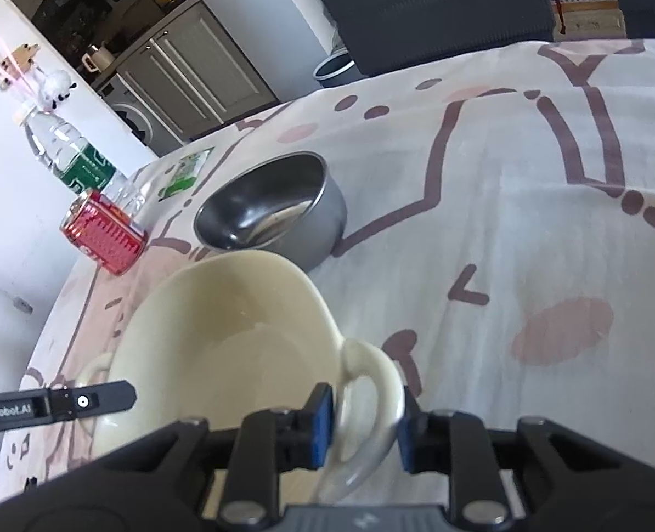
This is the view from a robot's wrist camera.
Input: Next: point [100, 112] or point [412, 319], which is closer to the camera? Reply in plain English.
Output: The closer one is point [412, 319].
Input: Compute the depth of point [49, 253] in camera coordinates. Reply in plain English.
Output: The camera is 88.7 centimeters from point [49, 253].
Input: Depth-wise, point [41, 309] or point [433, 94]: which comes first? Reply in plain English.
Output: It looks like point [433, 94] is nearer.
